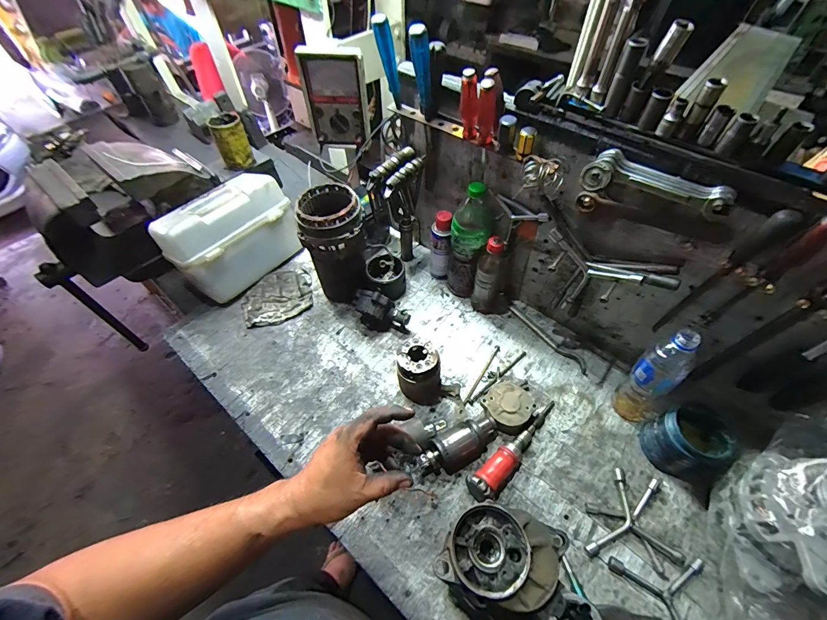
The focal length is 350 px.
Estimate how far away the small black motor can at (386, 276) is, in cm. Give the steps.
Edge pixels: (390, 252), (390, 299)
Actual size ≈ 10.8 cm
Size in the image = 299 - 252 = 47 px
Depth = focal length · actual size / size in the image = 350 · 10.8 / 47 = 80.4 cm
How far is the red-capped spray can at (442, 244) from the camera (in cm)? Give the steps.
Edge pixels: (442, 209), (438, 279)
Actual size ≈ 15.6 cm
Size in the image = √((442 - 438)² + (279 - 209)²) = 70 px
Depth = focal length · actual size / size in the image = 350 · 15.6 / 70 = 78.0 cm
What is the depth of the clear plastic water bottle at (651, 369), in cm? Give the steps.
Edge pixels: (697, 332), (617, 413)
Actual size ≈ 18.7 cm
Size in the image = √((697 - 617)² + (413 - 332)²) = 114 px
Depth = focal length · actual size / size in the image = 350 · 18.7 / 114 = 57.4 cm
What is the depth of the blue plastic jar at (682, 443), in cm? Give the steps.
Edge pixels: (639, 443), (736, 443)
Actual size ≈ 15.8 cm
Size in the image = 736 - 639 = 97 px
Depth = focal length · actual size / size in the image = 350 · 15.8 / 97 = 57.0 cm
